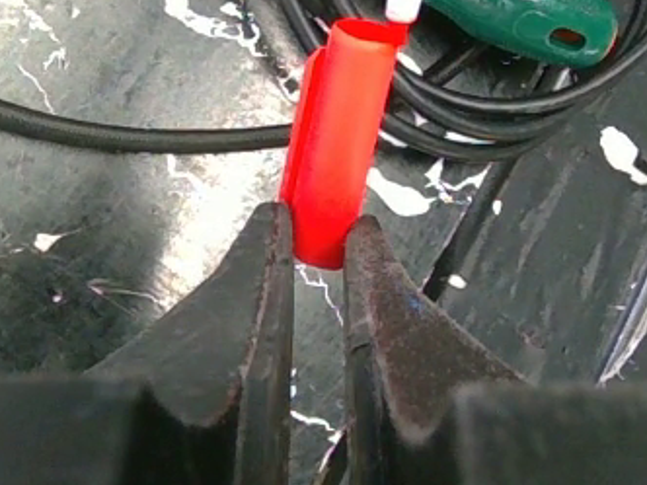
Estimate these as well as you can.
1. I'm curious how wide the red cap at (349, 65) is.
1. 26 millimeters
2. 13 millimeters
2
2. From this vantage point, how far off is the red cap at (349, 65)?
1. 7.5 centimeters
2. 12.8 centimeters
2
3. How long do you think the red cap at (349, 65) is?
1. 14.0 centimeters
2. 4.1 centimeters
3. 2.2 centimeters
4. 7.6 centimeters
2
